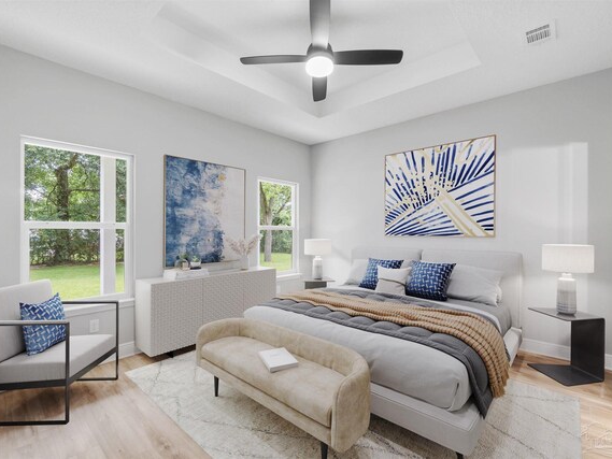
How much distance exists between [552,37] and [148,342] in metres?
4.29

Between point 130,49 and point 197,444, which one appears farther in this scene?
point 130,49

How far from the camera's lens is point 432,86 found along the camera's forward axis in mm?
3367

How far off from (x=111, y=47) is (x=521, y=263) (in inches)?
171

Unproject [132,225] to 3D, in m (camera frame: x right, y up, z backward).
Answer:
(-1.82, 0.04, -3.40)

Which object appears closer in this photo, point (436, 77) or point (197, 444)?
point (197, 444)

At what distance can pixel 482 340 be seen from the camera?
219 centimetres

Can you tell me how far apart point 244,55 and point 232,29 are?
15.7 inches

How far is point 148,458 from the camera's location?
1.87m

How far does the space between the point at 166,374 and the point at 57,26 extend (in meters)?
2.89

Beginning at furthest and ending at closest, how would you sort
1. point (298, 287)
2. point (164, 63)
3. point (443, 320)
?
point (298, 287)
point (164, 63)
point (443, 320)

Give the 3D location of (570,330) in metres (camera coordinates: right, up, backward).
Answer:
(2.52, -0.97, -3.21)

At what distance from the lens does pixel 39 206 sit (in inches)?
113

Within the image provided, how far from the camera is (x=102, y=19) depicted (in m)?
2.28

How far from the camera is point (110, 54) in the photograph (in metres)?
2.72

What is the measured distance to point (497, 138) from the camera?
3717mm

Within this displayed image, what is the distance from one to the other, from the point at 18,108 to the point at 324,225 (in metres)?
3.94

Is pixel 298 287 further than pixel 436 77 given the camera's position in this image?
Yes

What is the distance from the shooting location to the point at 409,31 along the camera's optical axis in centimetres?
287

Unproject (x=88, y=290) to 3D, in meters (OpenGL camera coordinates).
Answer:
(-2.18, -0.61, -3.22)

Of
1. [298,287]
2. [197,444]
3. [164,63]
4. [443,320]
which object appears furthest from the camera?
[298,287]

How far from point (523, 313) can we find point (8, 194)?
195 inches

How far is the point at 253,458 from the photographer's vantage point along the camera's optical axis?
188 cm
